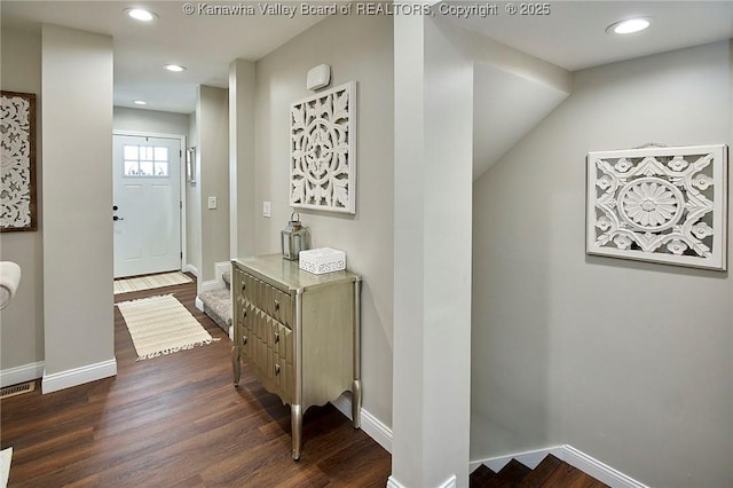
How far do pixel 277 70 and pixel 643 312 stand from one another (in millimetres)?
2763

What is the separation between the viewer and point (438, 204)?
61.6 inches

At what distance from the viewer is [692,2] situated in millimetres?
1351

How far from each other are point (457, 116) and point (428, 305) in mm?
746

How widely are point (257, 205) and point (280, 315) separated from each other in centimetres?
152

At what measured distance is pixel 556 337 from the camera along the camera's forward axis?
7.64ft

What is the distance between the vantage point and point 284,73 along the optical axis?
2.91 metres

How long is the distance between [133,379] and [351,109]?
2.37 meters

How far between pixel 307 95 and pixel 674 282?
89.5 inches

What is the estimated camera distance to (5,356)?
9.13 ft

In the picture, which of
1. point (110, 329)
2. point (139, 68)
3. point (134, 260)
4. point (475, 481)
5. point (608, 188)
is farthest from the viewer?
point (134, 260)

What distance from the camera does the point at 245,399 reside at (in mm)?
2596

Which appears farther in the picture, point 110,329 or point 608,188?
point 110,329

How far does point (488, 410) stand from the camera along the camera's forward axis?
108 inches

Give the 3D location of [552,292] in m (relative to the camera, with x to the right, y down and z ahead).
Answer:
(1.06, 0.28, 2.32)

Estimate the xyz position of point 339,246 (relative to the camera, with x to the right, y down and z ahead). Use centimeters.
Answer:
(-16, 2, 244)

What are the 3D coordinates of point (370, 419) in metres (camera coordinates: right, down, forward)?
(0.02, 0.97, 2.25)

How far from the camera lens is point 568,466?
2.29 meters

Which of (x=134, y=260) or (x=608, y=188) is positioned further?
(x=134, y=260)

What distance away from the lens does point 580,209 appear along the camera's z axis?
84.9 inches

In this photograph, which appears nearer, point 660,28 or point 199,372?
point 660,28

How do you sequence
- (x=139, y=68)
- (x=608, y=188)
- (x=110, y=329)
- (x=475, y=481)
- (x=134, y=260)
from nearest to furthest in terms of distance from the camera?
1. (x=608, y=188)
2. (x=475, y=481)
3. (x=110, y=329)
4. (x=139, y=68)
5. (x=134, y=260)

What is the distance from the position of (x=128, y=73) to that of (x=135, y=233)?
265 cm
